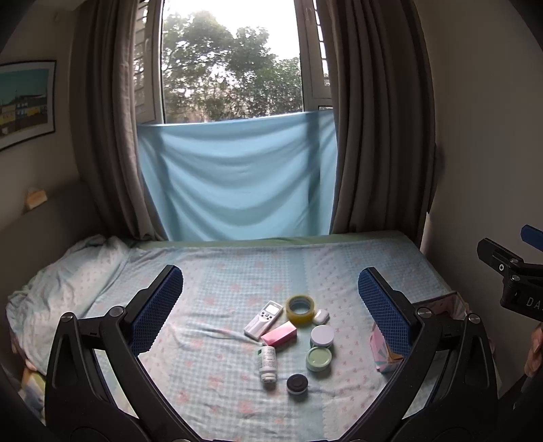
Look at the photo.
the white remote near (263,320) distance from lens = 61.4 cm
which nearer the yellow tape roll near (299,308) vs the pink box near (279,334) = the pink box
pixel (309,137) camera distance = 109.4 cm
the black-lidded jar near (297,383) range from camera = 38.0 cm
the green-lidded jar near (318,359) distance from lens = 44.7 cm
